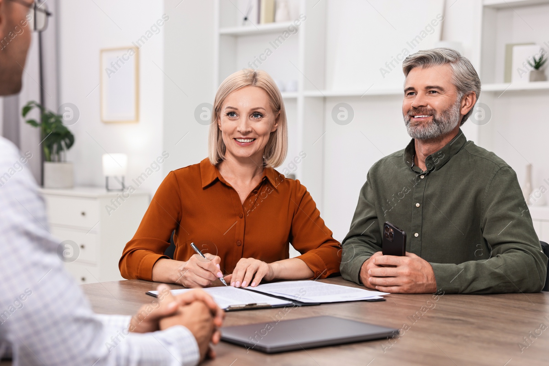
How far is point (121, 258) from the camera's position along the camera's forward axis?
69.6 inches

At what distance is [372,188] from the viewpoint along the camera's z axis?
2111mm

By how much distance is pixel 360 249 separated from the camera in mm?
1857

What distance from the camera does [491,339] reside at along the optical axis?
1.07m

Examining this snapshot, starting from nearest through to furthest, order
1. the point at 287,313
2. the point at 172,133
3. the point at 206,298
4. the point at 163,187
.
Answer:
1. the point at 206,298
2. the point at 287,313
3. the point at 163,187
4. the point at 172,133

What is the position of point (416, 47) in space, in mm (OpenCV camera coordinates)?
(993, -948, 3709)

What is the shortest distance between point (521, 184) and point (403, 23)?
1.39m

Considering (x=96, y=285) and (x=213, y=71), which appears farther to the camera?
(x=213, y=71)

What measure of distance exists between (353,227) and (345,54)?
239 cm

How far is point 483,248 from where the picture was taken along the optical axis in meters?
1.89

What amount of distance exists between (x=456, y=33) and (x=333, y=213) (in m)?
1.60

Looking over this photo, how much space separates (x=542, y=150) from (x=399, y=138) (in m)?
0.94

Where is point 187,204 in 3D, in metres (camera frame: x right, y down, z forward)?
(-0.32, 0.08, 1.92)

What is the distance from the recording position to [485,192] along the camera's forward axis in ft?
6.08

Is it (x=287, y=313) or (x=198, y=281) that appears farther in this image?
(x=198, y=281)

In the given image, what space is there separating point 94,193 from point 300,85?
5.72ft

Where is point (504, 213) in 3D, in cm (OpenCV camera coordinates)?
(76, 10, 174)

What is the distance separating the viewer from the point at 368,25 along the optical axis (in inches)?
157

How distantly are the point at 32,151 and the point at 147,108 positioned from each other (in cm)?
120

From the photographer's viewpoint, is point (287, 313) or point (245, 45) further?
point (245, 45)

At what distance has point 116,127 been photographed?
447 cm

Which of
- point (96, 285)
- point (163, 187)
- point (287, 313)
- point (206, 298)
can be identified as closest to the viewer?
point (206, 298)

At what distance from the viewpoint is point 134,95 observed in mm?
4320
